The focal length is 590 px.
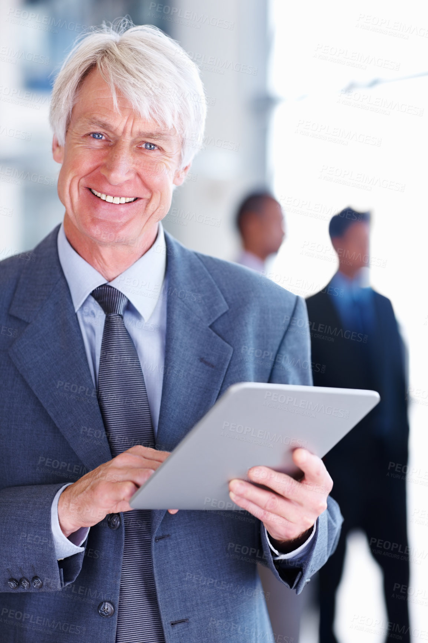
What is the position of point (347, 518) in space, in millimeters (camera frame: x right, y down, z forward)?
(539, 792, 2371)

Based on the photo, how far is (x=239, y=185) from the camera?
170 inches

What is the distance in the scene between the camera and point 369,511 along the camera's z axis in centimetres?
234

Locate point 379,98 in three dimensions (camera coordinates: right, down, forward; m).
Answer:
(0.83, -1.12, 2.95)

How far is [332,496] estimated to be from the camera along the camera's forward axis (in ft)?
7.68

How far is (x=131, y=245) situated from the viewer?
1370 mm

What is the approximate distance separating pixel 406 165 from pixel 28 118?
132 inches

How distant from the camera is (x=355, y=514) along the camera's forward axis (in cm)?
235

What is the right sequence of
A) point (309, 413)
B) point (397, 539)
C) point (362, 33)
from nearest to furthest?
point (309, 413) → point (397, 539) → point (362, 33)

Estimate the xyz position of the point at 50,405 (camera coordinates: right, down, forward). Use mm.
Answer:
(-349, 179, 1253)

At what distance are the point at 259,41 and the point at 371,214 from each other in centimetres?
211

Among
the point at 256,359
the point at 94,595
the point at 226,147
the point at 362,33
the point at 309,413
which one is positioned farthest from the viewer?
the point at 226,147

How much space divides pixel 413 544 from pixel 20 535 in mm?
1698

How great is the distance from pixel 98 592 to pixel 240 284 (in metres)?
0.78

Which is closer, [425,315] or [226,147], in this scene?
[425,315]

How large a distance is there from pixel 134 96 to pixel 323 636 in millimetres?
2345

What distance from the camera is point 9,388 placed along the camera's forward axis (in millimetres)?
1278

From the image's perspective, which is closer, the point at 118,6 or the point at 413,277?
the point at 413,277

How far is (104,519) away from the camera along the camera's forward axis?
1.22 m

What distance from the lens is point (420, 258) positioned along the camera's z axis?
2580mm

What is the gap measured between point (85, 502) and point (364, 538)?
5.24 feet

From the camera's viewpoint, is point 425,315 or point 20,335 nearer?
point 20,335

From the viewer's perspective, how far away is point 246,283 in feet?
4.94
